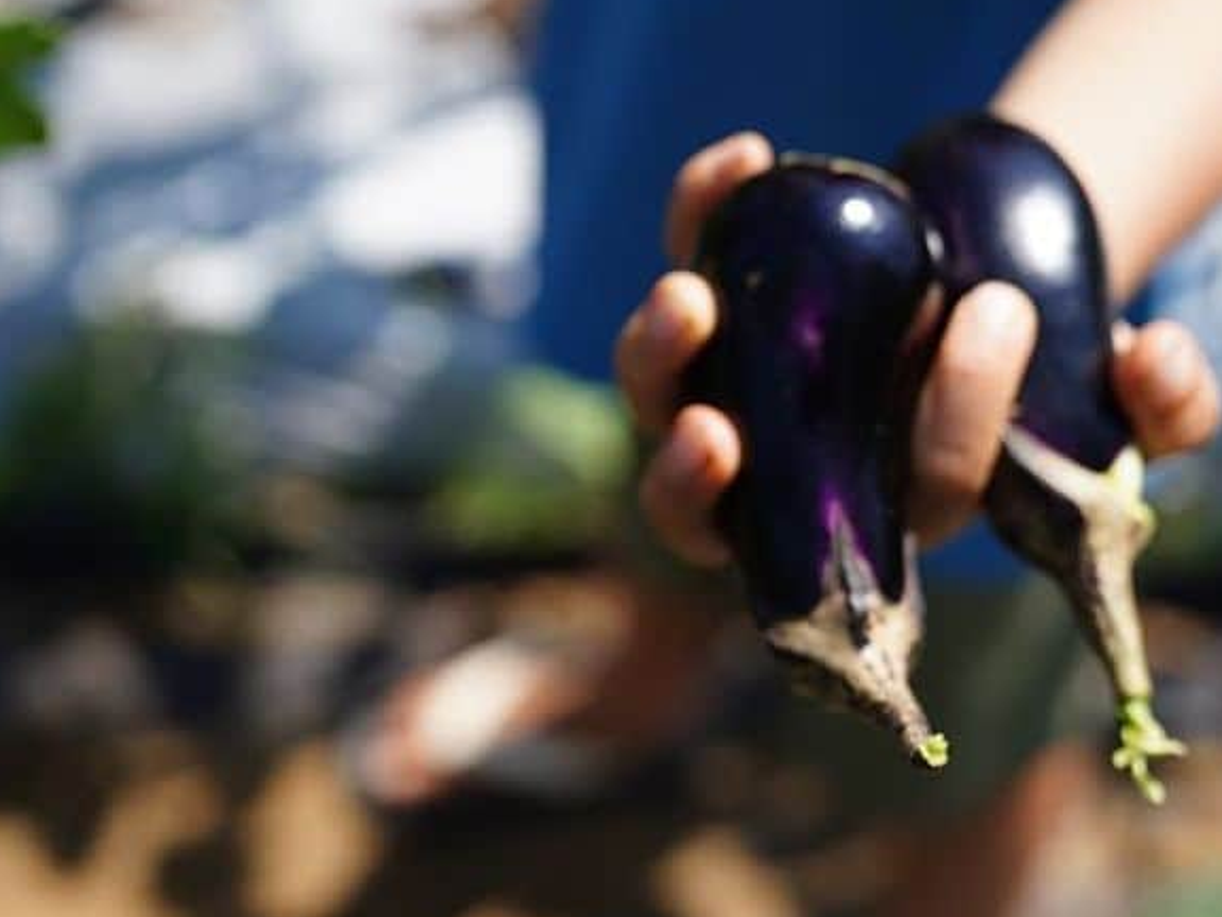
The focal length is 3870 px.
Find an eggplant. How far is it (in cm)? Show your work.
Pixel: (1063, 391)
Edges: (981, 115), (1159, 797)
Span in pixels = sqrt((1159 - 981)^2 + (797 - 115)^2) = 705 px
True span: about 13.4 cm
Distance = focal length * true span / span in pixels = 3870 * 13.4 / 705 = 73.6 cm
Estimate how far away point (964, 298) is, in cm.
73.5
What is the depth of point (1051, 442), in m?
0.73
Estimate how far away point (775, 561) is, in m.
0.71
